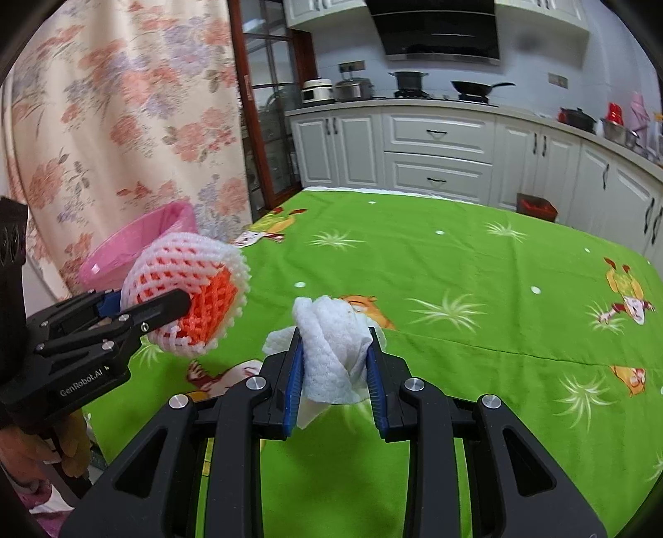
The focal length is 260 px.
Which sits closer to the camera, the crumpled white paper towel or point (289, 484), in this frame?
The crumpled white paper towel is the nearer one.
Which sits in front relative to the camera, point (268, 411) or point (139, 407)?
Closer: point (268, 411)
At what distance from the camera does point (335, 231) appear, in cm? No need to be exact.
Somewhere near 38cm.
